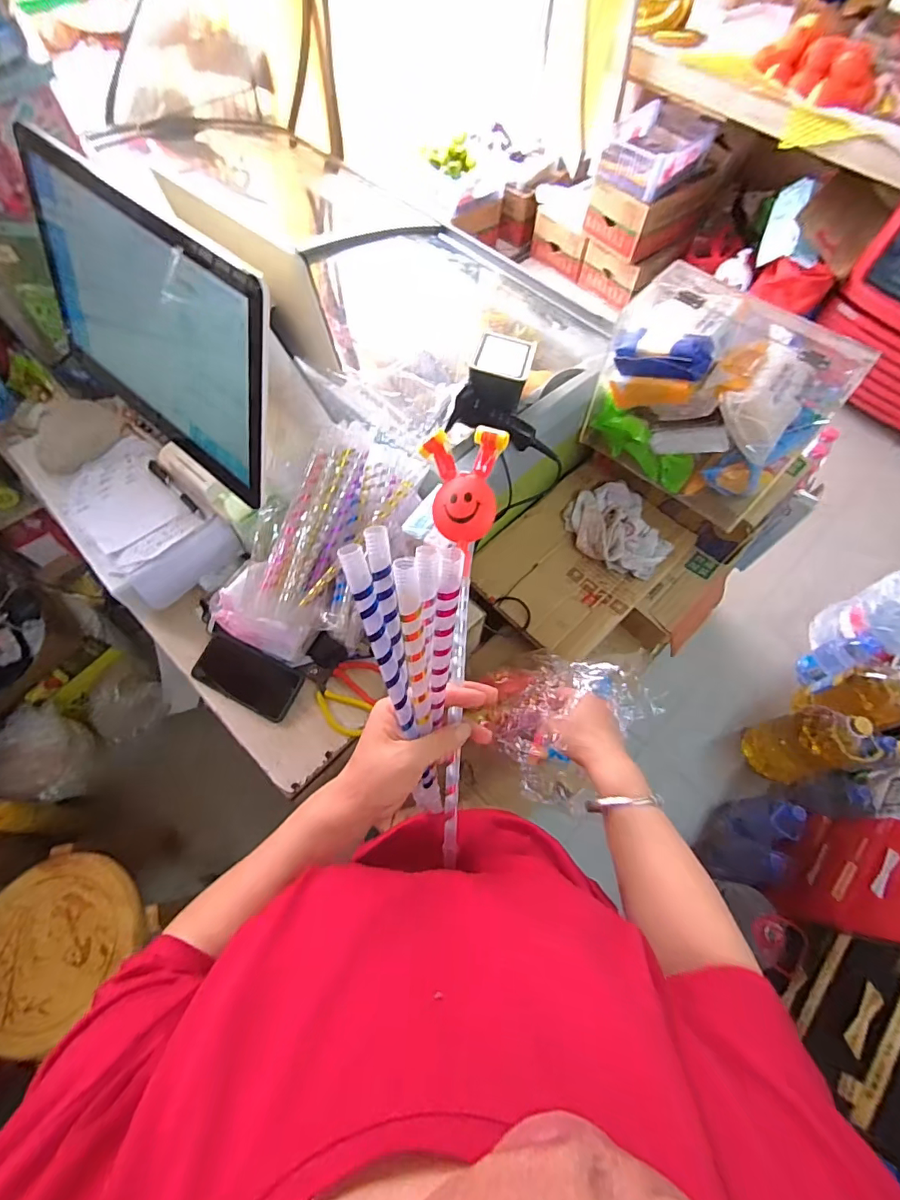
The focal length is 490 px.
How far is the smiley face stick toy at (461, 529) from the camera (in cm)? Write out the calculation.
Opposite edges: (500, 431), (445, 865)
True size ≈ 36.3 cm
Apparent size = sqrt((500 - 445)^2 + (865 - 431)^2) = 437 px
Distance = focal length * true size / apparent size = 490 * 36.3 / 437 = 40.7 cm
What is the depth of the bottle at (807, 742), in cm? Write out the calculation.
Opposite edges: (748, 767), (886, 737)
True size ≈ 35.7 cm
Apparent size = sqrt((886 - 748)^2 + (767 - 737)^2) = 141 px
Distance = focal length * true size / apparent size = 490 * 35.7 / 141 = 124.1 cm
